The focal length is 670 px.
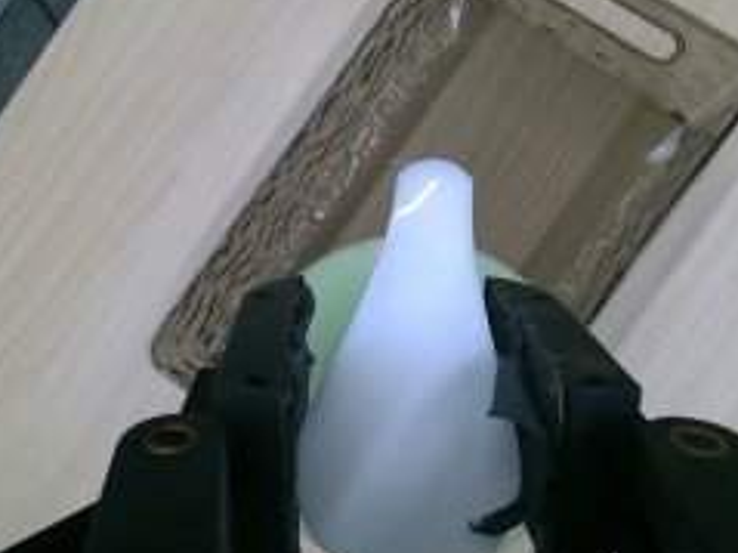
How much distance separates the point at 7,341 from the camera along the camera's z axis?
390 mm

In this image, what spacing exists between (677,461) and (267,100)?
0.355 metres

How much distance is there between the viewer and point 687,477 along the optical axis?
0.068 meters

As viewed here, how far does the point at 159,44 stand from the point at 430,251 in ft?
1.129

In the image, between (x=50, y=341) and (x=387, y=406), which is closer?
(x=387, y=406)

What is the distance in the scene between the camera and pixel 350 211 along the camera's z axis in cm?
37.8

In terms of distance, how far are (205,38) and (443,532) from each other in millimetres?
368

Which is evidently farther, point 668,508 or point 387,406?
point 387,406

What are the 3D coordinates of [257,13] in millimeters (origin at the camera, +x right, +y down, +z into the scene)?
(-66, -154, 396)

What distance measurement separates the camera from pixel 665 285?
36.2cm

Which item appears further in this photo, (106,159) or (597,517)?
(106,159)

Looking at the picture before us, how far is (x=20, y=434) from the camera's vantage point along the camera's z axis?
384 millimetres

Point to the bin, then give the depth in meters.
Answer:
[609, 115], 0.372 meters

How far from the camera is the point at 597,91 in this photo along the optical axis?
374 millimetres

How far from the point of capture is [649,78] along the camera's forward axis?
1.167 feet

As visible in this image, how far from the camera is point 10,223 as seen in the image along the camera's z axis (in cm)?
39.7

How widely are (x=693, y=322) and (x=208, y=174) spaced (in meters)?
0.279

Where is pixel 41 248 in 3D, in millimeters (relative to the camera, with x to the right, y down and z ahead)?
(-197, -17, 394)
